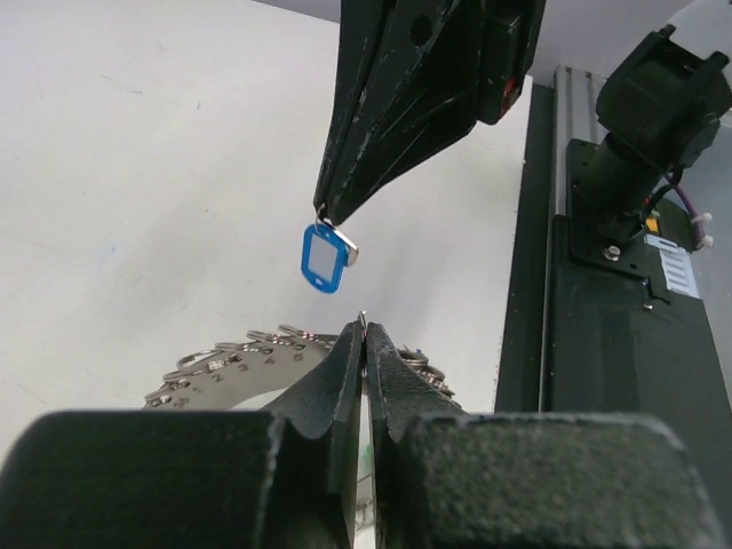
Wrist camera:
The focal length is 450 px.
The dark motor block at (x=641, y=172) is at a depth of 38.4 centimeters.
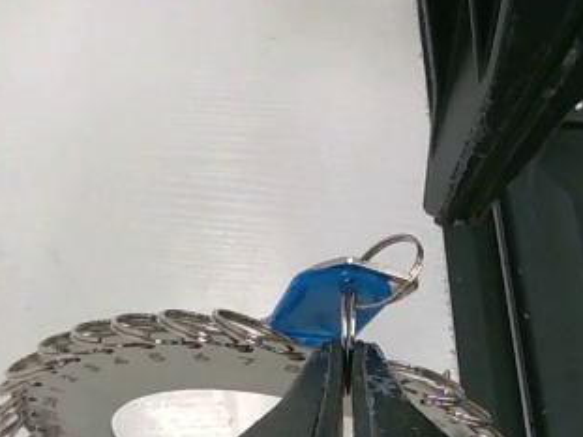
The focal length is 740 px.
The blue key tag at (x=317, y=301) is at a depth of 16.2 centimeters.
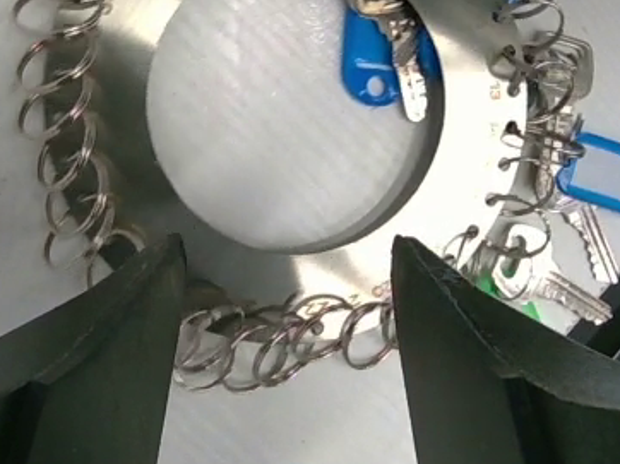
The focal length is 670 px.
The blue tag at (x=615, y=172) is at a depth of 22.6 centimeters.
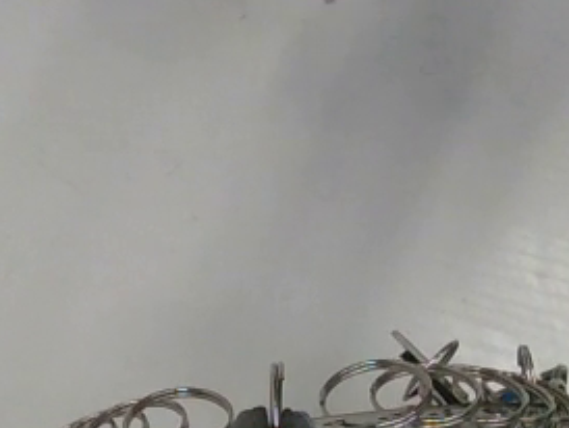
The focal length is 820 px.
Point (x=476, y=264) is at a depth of 28.8 centimeters.
